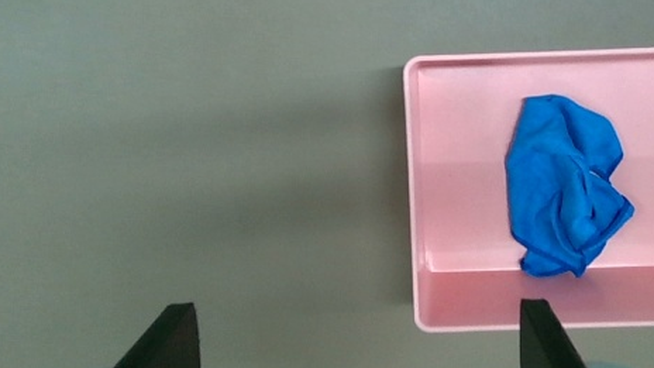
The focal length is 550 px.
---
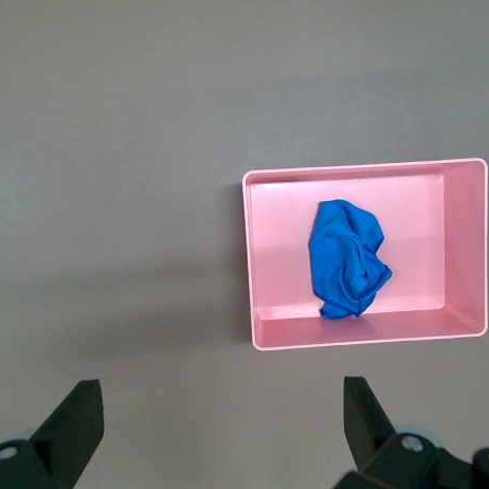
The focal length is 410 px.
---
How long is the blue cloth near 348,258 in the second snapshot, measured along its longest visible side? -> 17.4 centimeters
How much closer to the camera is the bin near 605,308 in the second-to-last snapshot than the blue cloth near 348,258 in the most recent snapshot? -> 11.3 centimeters
